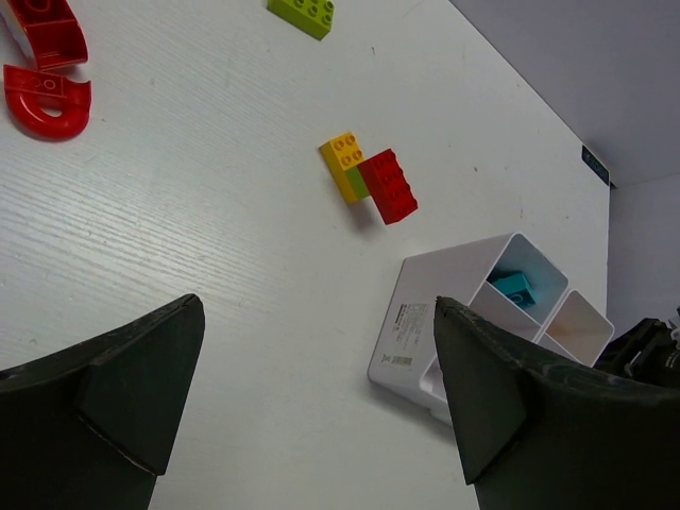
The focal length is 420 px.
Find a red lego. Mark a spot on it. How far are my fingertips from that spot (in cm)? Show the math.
Where the fingertips would meet: at (316, 305), depth ≈ 14.9 cm
Red lego: at (380, 172), depth ≈ 37.9 cm
Forward = object depth - fingertip depth = 37.9 - 14.9 = 23.0 cm
Right of the fingertips ≈ 5.0 cm
Down from the fingertips ≈ -9.5 cm
Straight-line distance = sqrt(forward^2 + right^2 + down^2) = sqrt(23.0^2 + 5.0^2 + (-9.5)^2) = 25.4 cm
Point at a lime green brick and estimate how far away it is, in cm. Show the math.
Location: (353, 174)
Edges: (350, 168), (364, 196)
Span in pixels = sqrt((364 - 350)^2 + (196 - 168)^2) = 31 px
Physical span ≈ 3.0 cm
Depth = focal length * physical span / span in pixels = 420 * 3.0 / 31 = 40.6 cm
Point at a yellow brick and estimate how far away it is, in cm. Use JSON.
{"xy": [341, 153], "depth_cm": 40.5}
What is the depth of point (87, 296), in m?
0.286
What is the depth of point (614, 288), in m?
0.787
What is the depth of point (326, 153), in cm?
41.1
